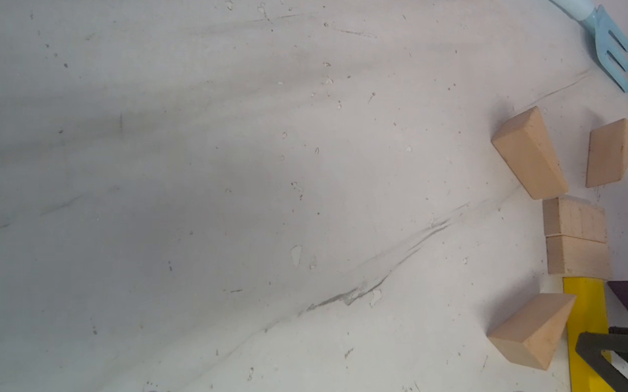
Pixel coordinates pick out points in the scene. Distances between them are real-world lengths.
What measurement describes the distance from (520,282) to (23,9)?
336 mm

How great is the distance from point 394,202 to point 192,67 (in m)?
0.14

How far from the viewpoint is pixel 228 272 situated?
7.10 inches

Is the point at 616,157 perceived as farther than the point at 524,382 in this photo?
Yes

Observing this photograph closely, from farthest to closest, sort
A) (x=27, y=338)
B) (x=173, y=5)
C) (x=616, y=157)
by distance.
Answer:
(x=616, y=157)
(x=173, y=5)
(x=27, y=338)

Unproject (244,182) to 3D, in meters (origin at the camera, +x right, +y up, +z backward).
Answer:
(-0.038, 0.006, -0.194)

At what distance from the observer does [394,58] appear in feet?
0.82

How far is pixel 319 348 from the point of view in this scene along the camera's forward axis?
0.19m

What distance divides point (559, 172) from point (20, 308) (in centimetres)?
32.8

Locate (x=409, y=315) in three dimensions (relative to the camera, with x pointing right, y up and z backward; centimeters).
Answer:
(6.1, -7.2, -21.0)

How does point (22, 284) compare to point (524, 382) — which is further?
point (524, 382)

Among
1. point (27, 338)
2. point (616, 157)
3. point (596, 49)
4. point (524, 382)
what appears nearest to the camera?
point (27, 338)

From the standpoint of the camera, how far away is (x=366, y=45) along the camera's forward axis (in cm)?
24.3

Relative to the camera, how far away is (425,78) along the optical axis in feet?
0.84

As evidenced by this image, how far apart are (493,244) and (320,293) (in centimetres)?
14.3

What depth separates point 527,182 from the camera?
0.26m

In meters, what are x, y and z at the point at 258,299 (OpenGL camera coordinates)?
(-0.029, -0.052, -0.182)

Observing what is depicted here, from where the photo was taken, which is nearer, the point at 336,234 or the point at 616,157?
the point at 336,234

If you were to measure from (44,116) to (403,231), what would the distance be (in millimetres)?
198

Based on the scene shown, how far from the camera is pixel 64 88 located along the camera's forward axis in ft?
0.57

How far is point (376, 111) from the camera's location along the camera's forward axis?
23.5 cm

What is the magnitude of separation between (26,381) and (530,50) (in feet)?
1.34

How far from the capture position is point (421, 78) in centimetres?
25.5
